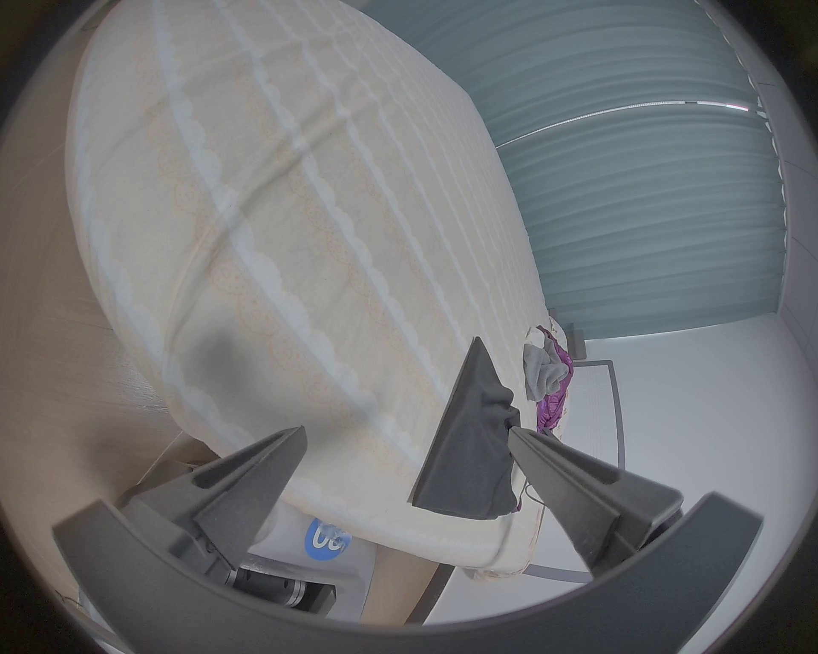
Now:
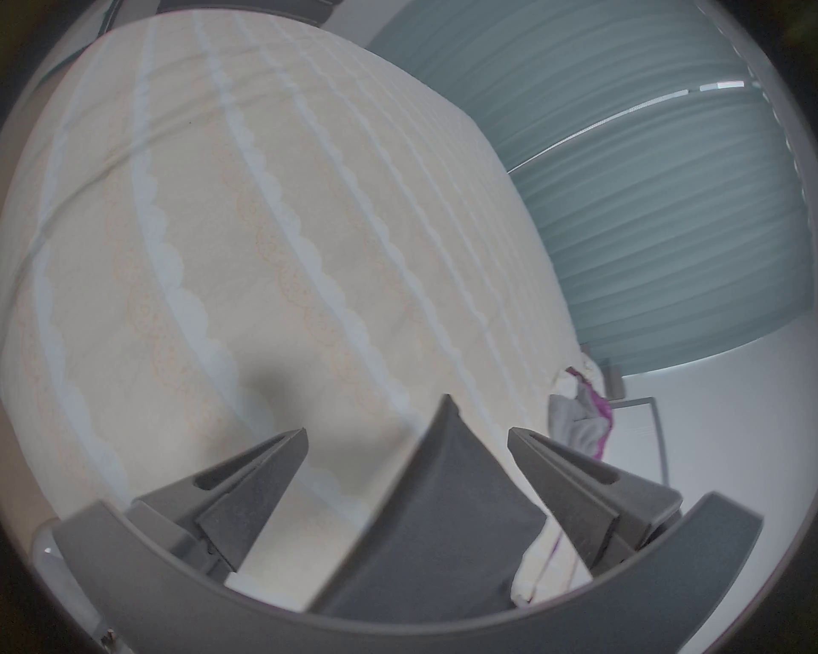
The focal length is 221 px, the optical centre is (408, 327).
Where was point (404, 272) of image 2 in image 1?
[452, 257]
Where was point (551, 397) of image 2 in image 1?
[525, 345]
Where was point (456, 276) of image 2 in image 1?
[473, 258]
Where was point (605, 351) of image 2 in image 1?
[570, 316]
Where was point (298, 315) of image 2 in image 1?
[419, 284]
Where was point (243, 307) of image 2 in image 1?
[399, 280]
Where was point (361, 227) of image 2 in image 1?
[433, 228]
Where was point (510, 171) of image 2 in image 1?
[497, 147]
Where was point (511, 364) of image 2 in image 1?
[502, 317]
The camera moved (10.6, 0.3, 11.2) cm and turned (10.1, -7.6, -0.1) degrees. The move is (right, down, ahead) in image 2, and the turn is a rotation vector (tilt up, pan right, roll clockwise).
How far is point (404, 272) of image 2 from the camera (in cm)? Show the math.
Match in image 1: (452, 257)
Lens distortion: small
Without the rotation = (452, 257) rotated by (-10.1, 7.6, 0.1) degrees = (481, 296)
Parallax in x = 481 − 404 = 77 px
Pixels from centre = 481 − 408 = 73 px
Depth = (focal length × move right − pixels from centre × move ahead) ÷ parallax = (221 × 10.6 − 73 × 11.2) ÷ 77 = (2342.6 − 817.6) ÷ 77 = 1525 ÷ 77 = 19.8 cm
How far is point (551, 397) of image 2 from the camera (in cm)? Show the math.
Match in image 1: (525, 345)
Lens distortion: too large to triangulate
Estimated depth ≈ 41.5 cm
